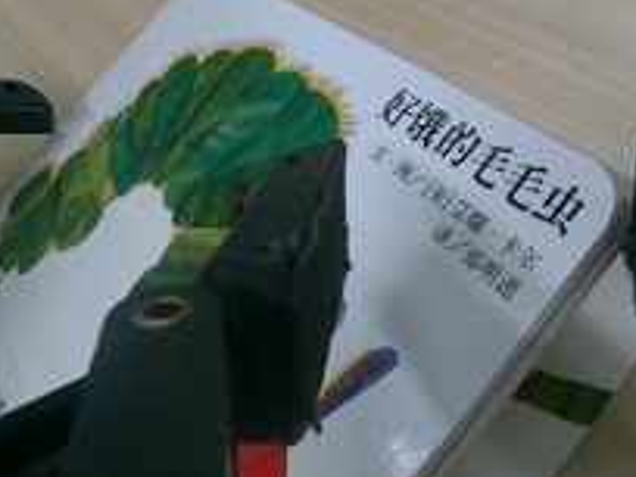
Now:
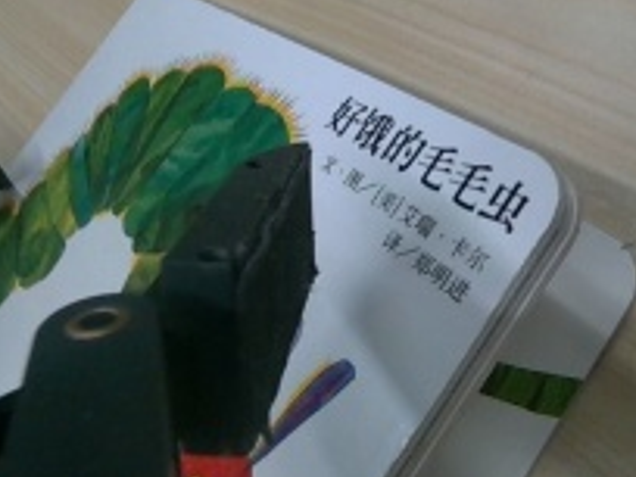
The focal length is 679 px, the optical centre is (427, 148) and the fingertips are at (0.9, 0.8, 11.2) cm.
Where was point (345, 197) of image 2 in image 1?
[394, 187]
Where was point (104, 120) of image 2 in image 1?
[148, 94]
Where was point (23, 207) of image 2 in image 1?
[61, 172]
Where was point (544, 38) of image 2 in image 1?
[593, 37]
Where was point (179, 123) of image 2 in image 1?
[225, 101]
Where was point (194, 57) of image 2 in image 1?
[244, 39]
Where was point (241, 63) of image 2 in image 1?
[292, 49]
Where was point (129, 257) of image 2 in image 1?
[168, 228]
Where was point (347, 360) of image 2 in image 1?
[391, 347]
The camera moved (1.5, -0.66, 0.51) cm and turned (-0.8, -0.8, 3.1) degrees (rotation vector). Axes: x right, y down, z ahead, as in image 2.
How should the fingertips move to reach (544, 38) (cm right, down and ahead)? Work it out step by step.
In image 1: (593, 37)
Lens distortion: small
Corrected for the turn = (593, 37) rotated by (0.8, 0.8, -3.1) degrees = (597, 18)
Parallax in x = 597 − 544 = 53 px
Pixels from centre = 597 − 427 = 170 px
Depth = (focal length × move right − pixels from centre × move ahead) ÷ parallax = (679 × 1.5 − 170 × 0.51) ÷ 53 = (1018.5 − 86.7) ÷ 53 = 931.8 ÷ 53 = 17.6 cm
Right of the camera = (x − centre x) × depth ÷ focal length = (544 − 427) × 17.6 ÷ 679 = 3.0 cm
Down from the camera = (y − centre y) × depth ÷ focal length = (38 − 148) × 17.6 ÷ 679 = -2.9 cm
Offset = (right, down, depth) − fingertips = (3.0, -2.9, 17.6) − (0.9, 0.8, 11.2) = (2.1, -3.7, 6.4) cm
Between the fingers? no
